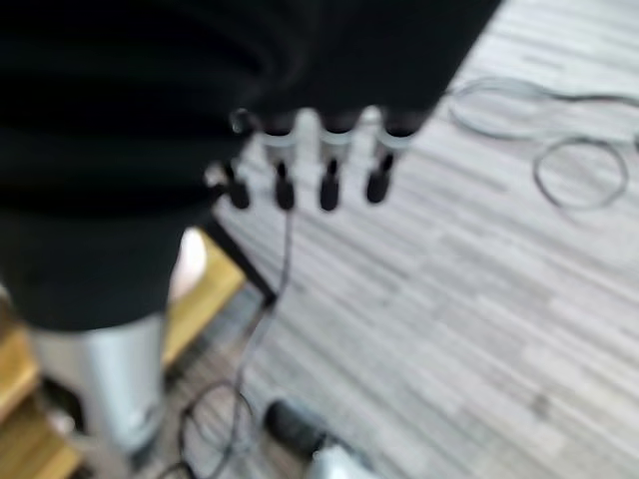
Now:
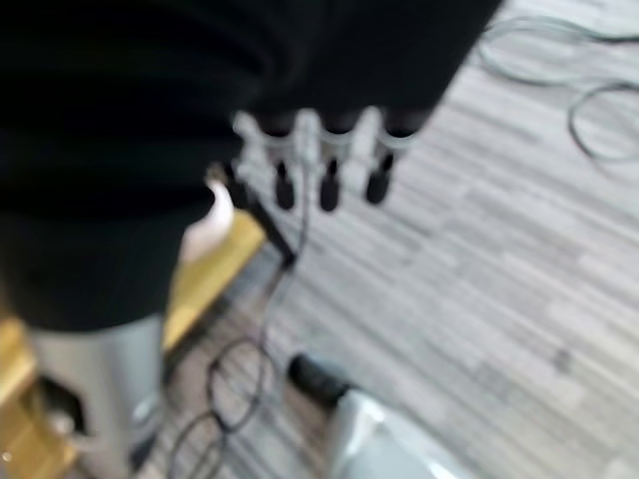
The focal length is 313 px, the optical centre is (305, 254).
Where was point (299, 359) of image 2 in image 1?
[276, 406]
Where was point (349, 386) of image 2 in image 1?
[327, 436]
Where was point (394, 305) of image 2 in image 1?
[374, 348]
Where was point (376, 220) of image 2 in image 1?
[356, 261]
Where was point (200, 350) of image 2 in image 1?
[175, 394]
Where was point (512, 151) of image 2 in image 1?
[483, 198]
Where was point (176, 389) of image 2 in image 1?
hidden
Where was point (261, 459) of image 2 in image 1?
out of view
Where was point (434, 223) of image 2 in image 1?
[411, 265]
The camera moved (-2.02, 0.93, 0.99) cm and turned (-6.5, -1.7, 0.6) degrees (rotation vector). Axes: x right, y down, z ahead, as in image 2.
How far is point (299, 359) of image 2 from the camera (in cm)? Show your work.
In image 1: (276, 406)
Lens distortion: small
Corrected for the turn = (276, 406) rotated by (6.5, 1.7, -0.6) degrees = (288, 364)
Disparity in x = 288 − 299 = -11 px
Pixels from centre = 288 − 305 = -17 px
Depth = (focal length × move right − pixels from centre × move ahead) ÷ disparity = (313 × (-2.02) − (-17) × 0.99) ÷ (-11) = (-632.26 − (-16.83)) ÷ (-11) = -615.43 ÷ (-11) = 55.9 cm
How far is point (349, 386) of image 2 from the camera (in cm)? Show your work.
In image 1: (327, 436)
Lens distortion: small
Corrected for the turn = (327, 436) rotated by (6.5, 1.7, -0.6) degrees = (336, 391)
Disparity in x = 336 − 349 = -13 px
Pixels from centre = 336 − 305 = 31 px
Depth = (focal length × move right − pixels from centre × move ahead) ÷ disparity = (313 × (-2.02) − 31 × 0.99) ÷ (-13) = (-632.26 − 30.69) ÷ (-13) = -662.95 ÷ (-13) = 51.0 cm
